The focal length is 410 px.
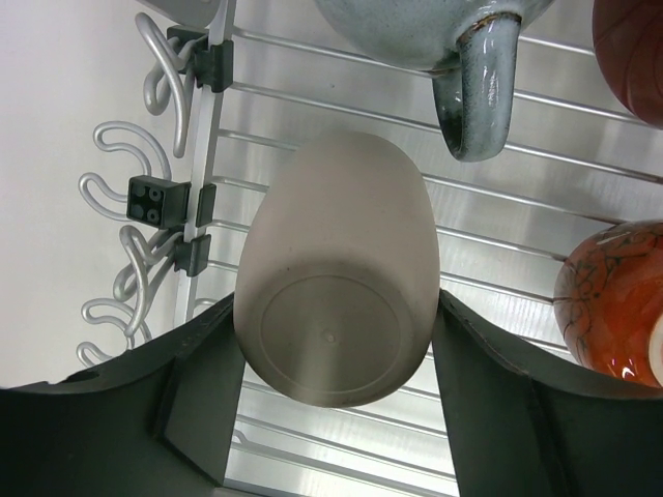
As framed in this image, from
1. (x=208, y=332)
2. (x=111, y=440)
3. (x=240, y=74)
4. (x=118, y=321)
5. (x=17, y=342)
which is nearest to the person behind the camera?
(x=111, y=440)

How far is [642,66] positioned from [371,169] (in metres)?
0.12

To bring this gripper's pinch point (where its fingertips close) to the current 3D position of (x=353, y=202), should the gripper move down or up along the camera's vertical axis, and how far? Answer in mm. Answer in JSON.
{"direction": "up", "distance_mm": 32}

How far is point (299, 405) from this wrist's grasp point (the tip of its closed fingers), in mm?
173

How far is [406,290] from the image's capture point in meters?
0.10

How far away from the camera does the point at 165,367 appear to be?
0.08 m

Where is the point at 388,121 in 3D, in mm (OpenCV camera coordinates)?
(29, -72, 227)

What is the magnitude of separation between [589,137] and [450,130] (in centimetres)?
11.2

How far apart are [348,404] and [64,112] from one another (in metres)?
0.26

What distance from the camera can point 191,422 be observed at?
0.09m

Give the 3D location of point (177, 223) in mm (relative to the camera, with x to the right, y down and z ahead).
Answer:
(-73, -12, 186)

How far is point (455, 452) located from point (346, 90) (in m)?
0.19

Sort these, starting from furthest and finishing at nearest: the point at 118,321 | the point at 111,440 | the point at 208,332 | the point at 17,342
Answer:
1. the point at 17,342
2. the point at 118,321
3. the point at 208,332
4. the point at 111,440

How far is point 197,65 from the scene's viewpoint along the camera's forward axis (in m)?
0.17

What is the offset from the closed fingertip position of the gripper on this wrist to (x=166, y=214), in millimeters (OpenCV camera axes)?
(-76, -34, 28)

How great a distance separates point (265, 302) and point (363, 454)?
9.28 inches

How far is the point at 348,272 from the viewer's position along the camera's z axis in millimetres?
102

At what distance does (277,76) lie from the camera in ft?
0.75

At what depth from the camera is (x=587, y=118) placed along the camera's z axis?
0.22 metres

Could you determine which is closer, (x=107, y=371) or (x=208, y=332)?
(x=107, y=371)

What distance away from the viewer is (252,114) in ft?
0.78

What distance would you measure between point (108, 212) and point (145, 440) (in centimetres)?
22.8

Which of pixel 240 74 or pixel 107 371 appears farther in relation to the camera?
pixel 240 74

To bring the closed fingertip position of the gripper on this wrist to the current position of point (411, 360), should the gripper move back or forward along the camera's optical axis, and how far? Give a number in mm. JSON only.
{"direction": "back", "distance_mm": 37}

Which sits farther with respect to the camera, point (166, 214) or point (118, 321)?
point (118, 321)

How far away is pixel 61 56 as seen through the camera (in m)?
0.24

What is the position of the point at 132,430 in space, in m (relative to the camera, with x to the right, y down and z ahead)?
(-0.034, 0.030, 0.066)
